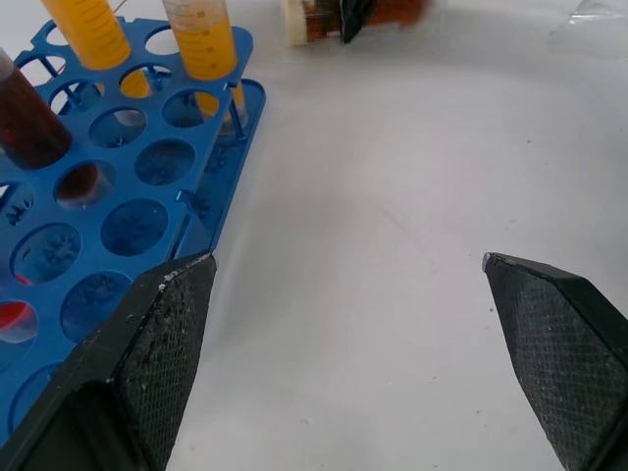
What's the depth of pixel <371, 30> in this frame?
11.4 inches
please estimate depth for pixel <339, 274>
7.7 inches
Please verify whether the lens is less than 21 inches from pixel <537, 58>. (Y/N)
Y
